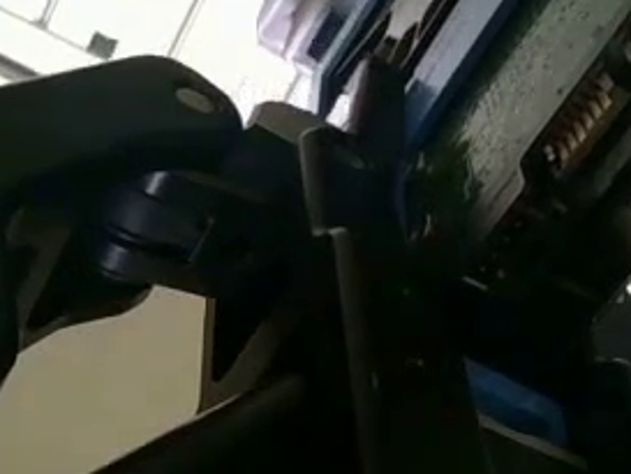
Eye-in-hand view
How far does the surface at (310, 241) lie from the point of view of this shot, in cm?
10.3 cm.
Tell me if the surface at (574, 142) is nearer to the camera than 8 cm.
No.
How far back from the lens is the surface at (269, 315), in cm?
10.6 cm.
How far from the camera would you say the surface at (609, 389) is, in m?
0.101 m.
